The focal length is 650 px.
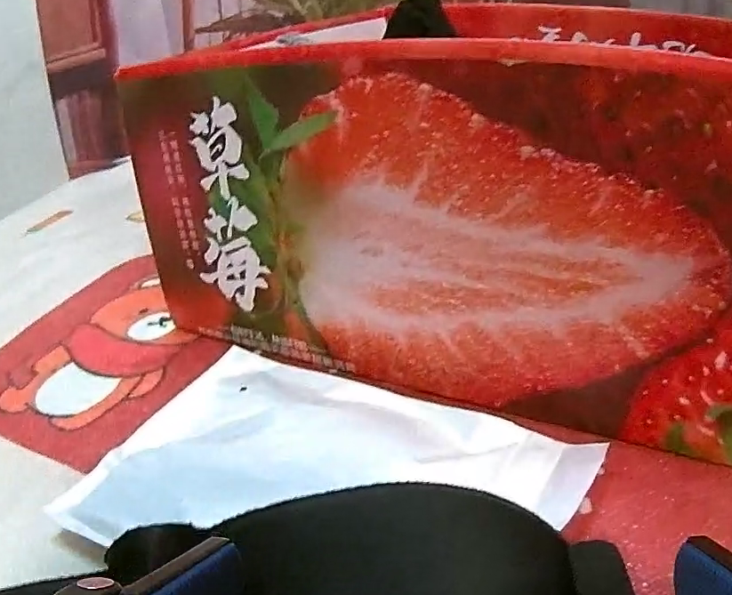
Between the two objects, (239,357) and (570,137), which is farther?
(239,357)

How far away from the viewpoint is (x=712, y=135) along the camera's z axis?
152mm

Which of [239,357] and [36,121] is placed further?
[36,121]

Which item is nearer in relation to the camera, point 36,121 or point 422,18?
point 422,18

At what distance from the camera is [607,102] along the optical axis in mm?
165

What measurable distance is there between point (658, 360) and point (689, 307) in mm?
22

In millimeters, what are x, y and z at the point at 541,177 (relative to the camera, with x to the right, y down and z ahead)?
(50, -35, 186)

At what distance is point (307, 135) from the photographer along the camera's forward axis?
22.5 cm

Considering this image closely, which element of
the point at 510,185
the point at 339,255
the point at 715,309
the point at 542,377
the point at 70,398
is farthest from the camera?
the point at 70,398

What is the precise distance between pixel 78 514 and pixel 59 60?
0.94 metres

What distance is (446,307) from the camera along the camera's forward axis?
22.6cm

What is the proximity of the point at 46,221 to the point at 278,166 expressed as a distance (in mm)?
396

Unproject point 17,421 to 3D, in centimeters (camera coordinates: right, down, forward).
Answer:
(-16.2, 5.1, 27.2)

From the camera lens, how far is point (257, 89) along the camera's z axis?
228 mm

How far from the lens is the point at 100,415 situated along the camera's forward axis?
26.7cm

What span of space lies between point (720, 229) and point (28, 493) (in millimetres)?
255

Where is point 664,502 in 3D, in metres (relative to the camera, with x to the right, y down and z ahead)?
(0.092, 0.063, 0.185)

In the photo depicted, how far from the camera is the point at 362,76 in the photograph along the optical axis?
203mm

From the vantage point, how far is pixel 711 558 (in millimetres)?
103

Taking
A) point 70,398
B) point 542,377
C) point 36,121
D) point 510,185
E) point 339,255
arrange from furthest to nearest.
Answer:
point 36,121 > point 70,398 > point 339,255 > point 542,377 > point 510,185

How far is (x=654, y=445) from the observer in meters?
0.20

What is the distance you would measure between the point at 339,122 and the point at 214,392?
0.386 feet
